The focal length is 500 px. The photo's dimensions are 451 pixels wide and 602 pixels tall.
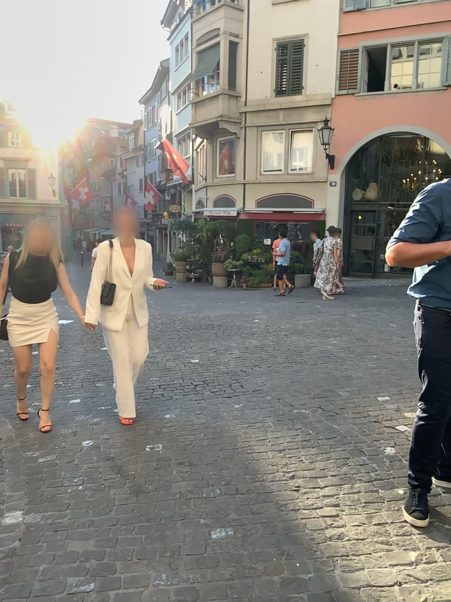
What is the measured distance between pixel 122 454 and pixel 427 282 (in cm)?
221

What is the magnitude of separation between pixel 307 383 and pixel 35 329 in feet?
8.16

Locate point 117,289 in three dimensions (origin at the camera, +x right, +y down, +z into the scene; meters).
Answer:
(-0.80, -0.04, 3.76)

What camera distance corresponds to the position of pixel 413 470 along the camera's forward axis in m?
2.46

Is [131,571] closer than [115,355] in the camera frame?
Yes

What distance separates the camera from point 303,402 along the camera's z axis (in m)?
4.21

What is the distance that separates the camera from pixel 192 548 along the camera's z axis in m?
2.21

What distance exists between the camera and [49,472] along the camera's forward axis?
305 centimetres

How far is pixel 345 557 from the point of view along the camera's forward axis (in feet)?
6.93

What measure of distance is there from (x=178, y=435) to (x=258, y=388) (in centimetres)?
124

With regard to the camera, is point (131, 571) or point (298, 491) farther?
point (298, 491)

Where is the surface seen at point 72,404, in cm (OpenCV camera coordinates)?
(-132, 96, 436)

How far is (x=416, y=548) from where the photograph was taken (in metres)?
2.16

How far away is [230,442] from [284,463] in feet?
1.60

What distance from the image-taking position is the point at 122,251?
3.72 metres

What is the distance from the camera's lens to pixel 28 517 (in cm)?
251

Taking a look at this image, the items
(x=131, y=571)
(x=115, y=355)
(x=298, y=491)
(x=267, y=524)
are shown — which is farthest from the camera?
(x=115, y=355)

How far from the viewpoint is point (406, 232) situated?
2.33 m

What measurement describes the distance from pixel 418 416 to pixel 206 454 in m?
1.42

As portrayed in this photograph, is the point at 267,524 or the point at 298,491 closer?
the point at 267,524

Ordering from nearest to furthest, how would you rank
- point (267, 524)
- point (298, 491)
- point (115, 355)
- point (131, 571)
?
point (131, 571)
point (267, 524)
point (298, 491)
point (115, 355)

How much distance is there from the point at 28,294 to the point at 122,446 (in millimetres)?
1299

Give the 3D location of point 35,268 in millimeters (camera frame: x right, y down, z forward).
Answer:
(-1371, -190, 3623)
